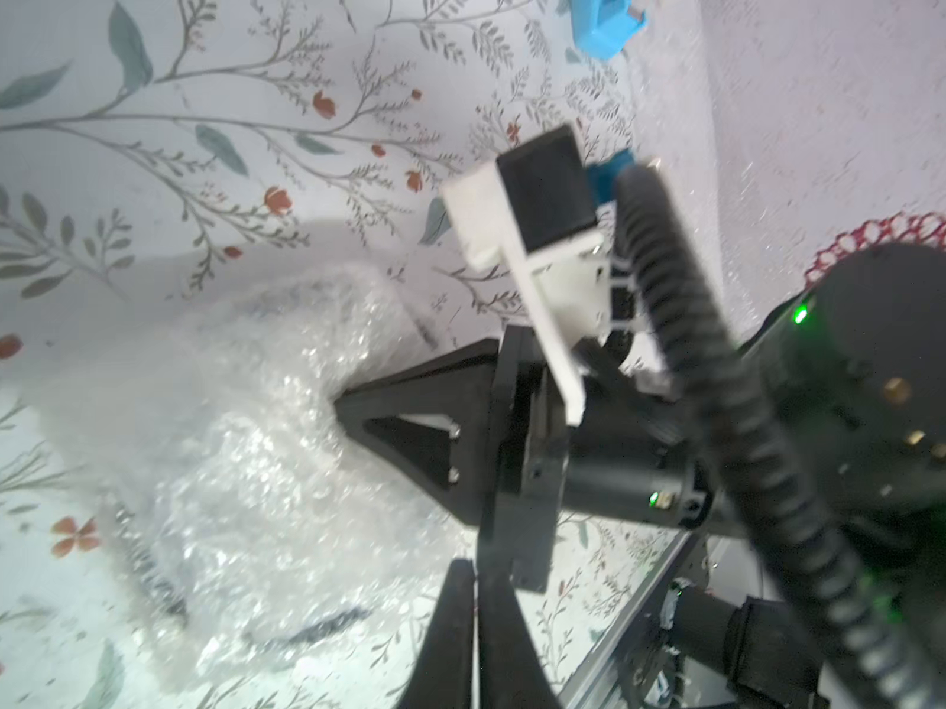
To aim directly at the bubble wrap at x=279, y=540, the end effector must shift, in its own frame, down.
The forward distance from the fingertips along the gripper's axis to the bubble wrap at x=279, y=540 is 4.8 cm.
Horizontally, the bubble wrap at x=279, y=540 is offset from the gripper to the left.
